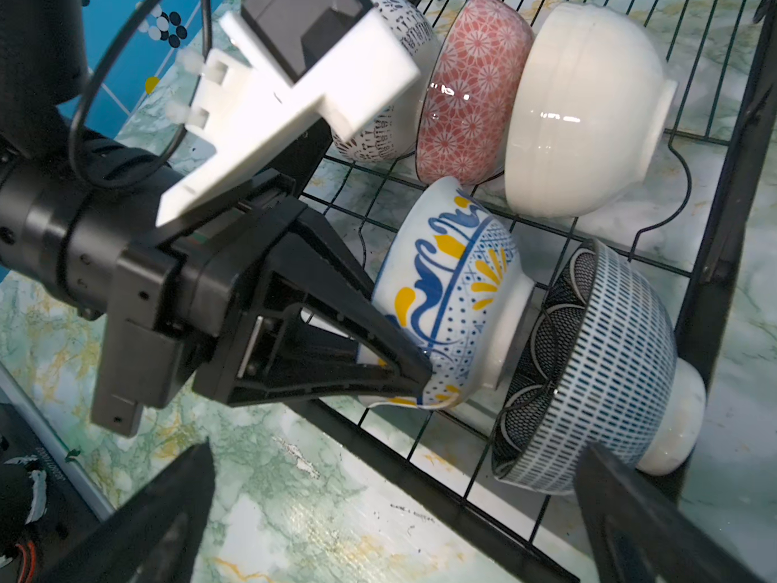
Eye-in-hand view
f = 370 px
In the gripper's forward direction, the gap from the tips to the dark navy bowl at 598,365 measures 0.041 meters.
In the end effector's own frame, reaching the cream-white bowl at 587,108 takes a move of 0.097 meters to the right, 0.064 meters up and 0.131 meters forward.
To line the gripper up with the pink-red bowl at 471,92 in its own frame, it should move 0.046 meters to the right and 0.068 meters up.
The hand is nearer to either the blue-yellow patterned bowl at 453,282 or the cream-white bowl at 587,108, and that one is the blue-yellow patterned bowl.
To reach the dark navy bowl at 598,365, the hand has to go right.
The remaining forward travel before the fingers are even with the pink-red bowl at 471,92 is 0.158 meters.
